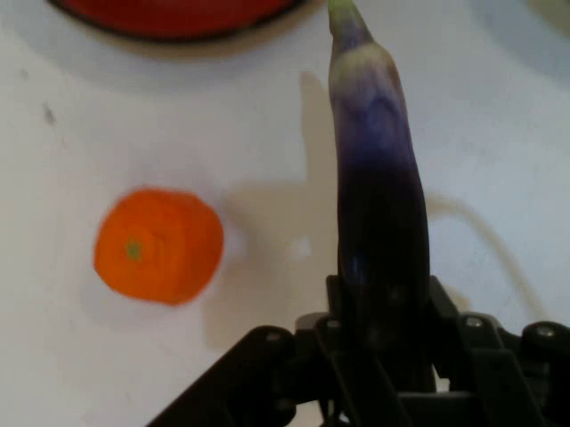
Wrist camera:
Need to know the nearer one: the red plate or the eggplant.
The eggplant.
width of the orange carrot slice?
About 0.067 metres across.
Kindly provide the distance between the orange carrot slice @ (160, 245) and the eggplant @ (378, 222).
About 0.142 metres.
